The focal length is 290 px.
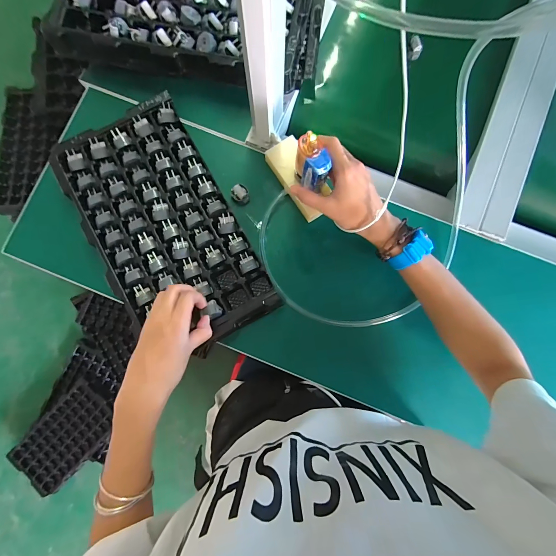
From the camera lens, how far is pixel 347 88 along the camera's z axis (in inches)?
21.16

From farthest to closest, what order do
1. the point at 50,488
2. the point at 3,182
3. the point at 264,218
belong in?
1. the point at 50,488
2. the point at 3,182
3. the point at 264,218

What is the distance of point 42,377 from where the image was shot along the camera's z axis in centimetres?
114.0

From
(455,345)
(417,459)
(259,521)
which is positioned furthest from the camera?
(455,345)

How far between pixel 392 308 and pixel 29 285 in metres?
1.34

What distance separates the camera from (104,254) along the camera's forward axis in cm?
40.3

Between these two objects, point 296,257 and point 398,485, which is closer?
point 398,485

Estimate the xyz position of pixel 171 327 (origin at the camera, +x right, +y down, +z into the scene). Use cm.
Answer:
(-11.9, 5.6, 32.2)

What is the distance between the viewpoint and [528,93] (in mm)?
455

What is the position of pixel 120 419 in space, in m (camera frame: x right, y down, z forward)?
(-0.168, 0.150, 0.305)

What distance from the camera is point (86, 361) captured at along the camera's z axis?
1.13m

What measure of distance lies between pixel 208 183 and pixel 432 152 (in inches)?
17.63

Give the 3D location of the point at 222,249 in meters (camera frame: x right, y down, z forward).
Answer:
(-0.078, -0.041, 0.407)

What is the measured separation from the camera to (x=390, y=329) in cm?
42.1

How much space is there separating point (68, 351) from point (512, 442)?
1393 mm

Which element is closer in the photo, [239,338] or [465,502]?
[465,502]

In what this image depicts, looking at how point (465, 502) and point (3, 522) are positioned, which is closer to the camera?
point (465, 502)

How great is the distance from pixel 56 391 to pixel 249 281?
1.15m

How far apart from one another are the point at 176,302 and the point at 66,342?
1.11 m

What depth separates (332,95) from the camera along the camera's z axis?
0.55 metres

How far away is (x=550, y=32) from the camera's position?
0.47 m

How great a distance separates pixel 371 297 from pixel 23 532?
159.2 cm

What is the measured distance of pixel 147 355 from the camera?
1.032 feet
